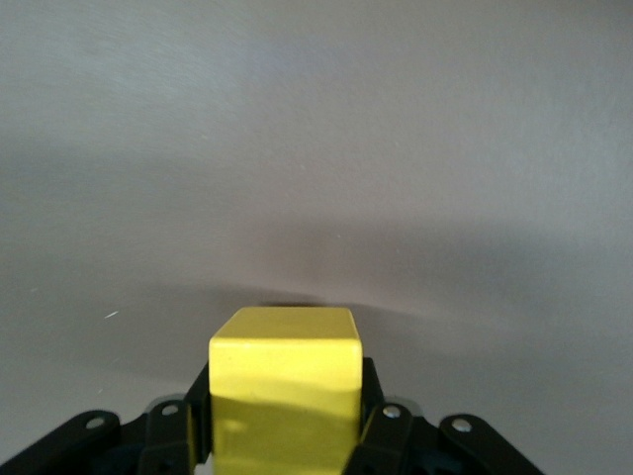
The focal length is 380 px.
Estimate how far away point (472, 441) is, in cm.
9.9
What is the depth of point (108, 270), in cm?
18.5
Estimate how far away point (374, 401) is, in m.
0.123
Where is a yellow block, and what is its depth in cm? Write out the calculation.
Location: (287, 363)
Opposite edges: (211, 391), (359, 391)
Size in pixels = 359 - 211 = 148 px
Actual size ~ 4.9 cm
Depth = focal length * actual size / size in pixels = 380 * 4.9 / 148 = 12.6 cm
